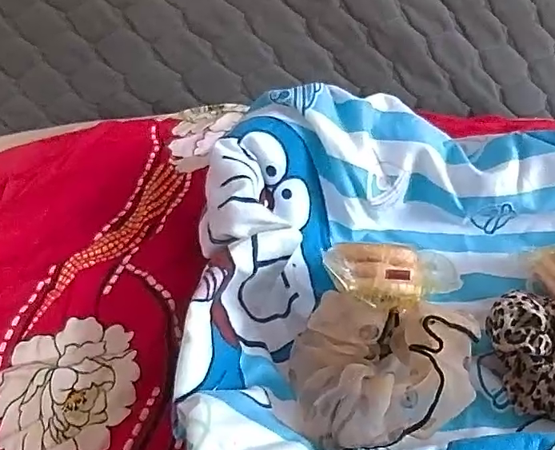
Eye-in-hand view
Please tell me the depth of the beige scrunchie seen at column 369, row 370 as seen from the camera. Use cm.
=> about 20.3 cm
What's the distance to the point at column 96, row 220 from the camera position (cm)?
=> about 33.7 cm
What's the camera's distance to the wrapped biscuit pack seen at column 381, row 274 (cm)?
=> about 21.8 cm
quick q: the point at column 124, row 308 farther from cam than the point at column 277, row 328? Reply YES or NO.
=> YES
